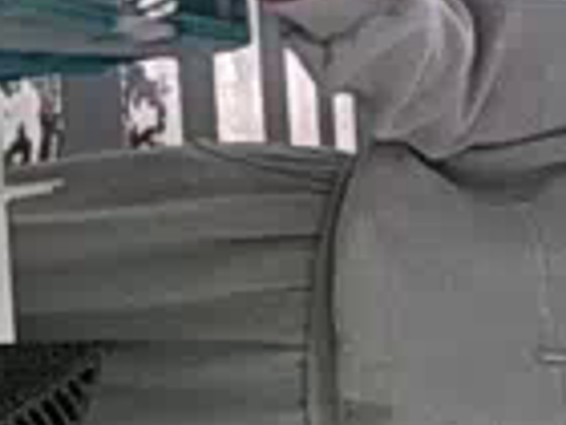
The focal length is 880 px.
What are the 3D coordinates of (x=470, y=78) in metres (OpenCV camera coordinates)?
(0.159, -0.113, 0.723)

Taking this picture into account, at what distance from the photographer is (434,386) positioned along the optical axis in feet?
2.406

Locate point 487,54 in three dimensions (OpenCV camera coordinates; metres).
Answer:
(0.171, -0.132, 0.712)

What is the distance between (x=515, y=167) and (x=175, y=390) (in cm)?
35.7

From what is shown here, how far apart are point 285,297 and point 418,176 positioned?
158 mm

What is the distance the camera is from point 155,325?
0.823m

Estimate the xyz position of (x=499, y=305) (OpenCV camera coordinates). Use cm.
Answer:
(18.2, 7.8, 73.0)

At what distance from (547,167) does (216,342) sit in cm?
33.1

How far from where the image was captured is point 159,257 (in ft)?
2.699

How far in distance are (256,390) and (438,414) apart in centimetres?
16.4

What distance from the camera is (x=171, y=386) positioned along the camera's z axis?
0.818 m

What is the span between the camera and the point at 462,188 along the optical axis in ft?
2.540

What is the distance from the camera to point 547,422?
28.56 inches

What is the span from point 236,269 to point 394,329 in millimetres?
153

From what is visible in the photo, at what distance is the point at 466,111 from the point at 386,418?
0.263 m

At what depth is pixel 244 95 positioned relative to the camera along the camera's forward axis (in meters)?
3.503

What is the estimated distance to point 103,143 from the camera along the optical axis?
2.408 metres

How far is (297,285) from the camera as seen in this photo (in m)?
0.791
